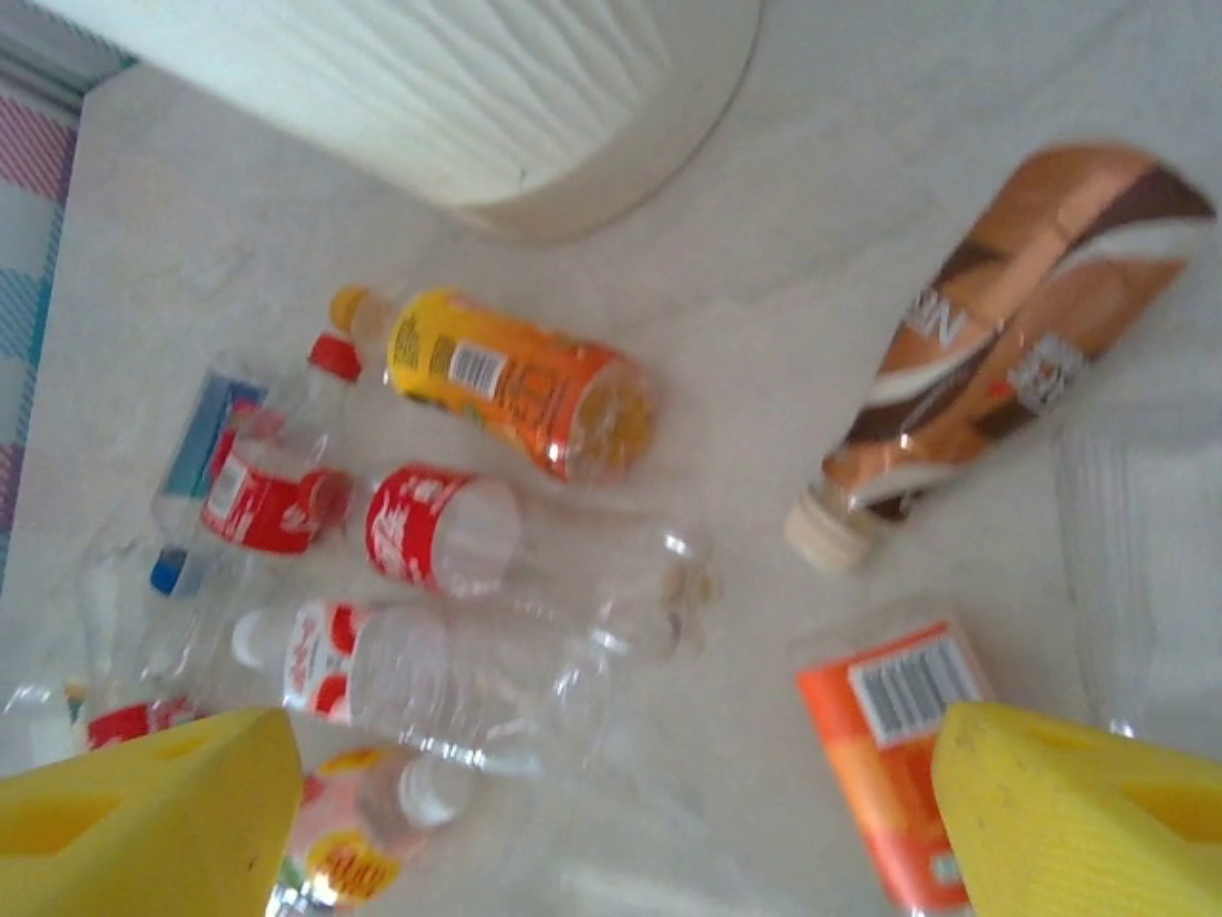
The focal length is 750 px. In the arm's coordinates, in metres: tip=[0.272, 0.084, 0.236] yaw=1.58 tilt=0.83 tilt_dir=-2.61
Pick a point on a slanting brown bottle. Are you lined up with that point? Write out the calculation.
Slanting brown bottle: pixel (993, 318)
Going straight down, the gripper lands at: (866, 678)
Gap right in the picture ≈ 0.049 m
Gap up in the picture ≈ 0.110 m
Picture right, in the arm's axes = (cos(yaw), sin(yaw)) = (cos(1.58), sin(1.58)) = (-0.009, 1.000)
Picture up, in the arm's axes = (-sin(yaw), cos(yaw)) = (-1.000, -0.009)
Move = gap right × picture right + gap up × picture up = 0.049 × (-0.009, 1.000) + 0.110 × (-1.000, -0.009) = (-0.110, 0.048) m
Target = tip + move = (0.272, 0.084) + (-0.110, 0.048) = (0.162, 0.132) m
Length of the move = √((-0.110)² + 0.048²) = 0.120 m
Lined up (within 0.02 m)? 0.120 ≥ 0.02, so no
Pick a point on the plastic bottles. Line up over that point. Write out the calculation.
Plastic bottles: pixel (501, 405)
Going straight down, the gripper lands at: (866, 678)
Gap right in the picture ≈ -0.145 m
Gap up in the picture ≈ 0.113 m
Picture right, in the arm's axes = (cos(yaw), sin(yaw)) = (cos(1.58), sin(1.58)) = (-0.009, 1.000)
Picture up, in the arm's axes = (-sin(yaw), cos(yaw)) = (-1.000, -0.009)
Move = gap right × picture right + gap up × picture up = -0.145 × (-0.009, 1.000) + 0.113 × (-1.000, -0.009) = (-0.112, -0.146) m
Target = tip + move = (0.272, 0.084) + (-0.112, -0.146) = (0.160, -0.062) m
Length of the move = √((-0.112)² + (-0.146)²) = 0.184 m
Lined up before moving (within 0.02 m)? 0.184 ≥ 0.02, so no
